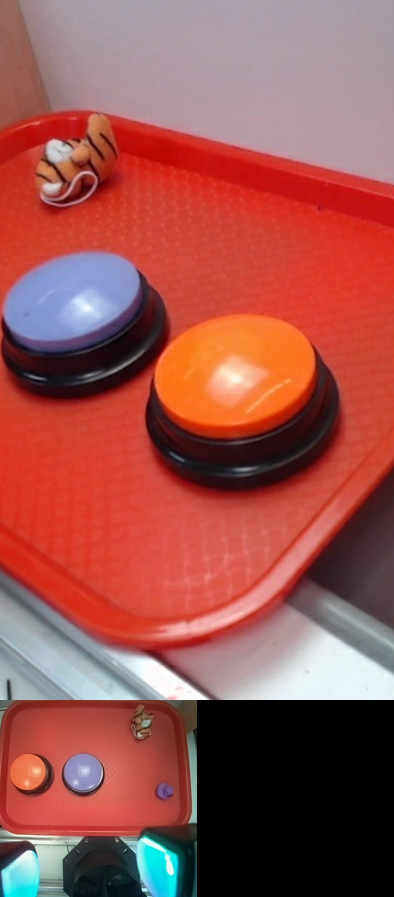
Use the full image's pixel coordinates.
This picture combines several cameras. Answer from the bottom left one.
From the look of it, the lavender-blue button seen at x=82, y=772 is 25.9cm from the camera.
The physical width of the lavender-blue button seen at x=82, y=772 comes out to 8.0cm.
As the crow flies, the lavender-blue button seen at x=82, y=772 to the red tray seen at x=87, y=819 is 9.6cm.
